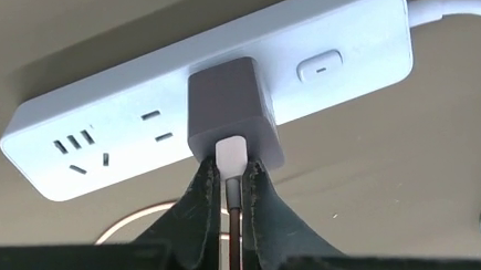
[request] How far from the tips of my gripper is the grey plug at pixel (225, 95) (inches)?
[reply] ~1.0 in
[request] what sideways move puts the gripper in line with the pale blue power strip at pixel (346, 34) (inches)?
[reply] right 1.7 in
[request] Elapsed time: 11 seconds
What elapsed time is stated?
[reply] The stated elapsed time is 11 seconds.
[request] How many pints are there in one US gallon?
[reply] There are eight pints in one US gallon.
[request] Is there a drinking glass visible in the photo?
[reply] No, there is not.
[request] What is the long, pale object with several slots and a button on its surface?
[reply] It is a power strip.
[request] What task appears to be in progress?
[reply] Handling a plugged-in charger
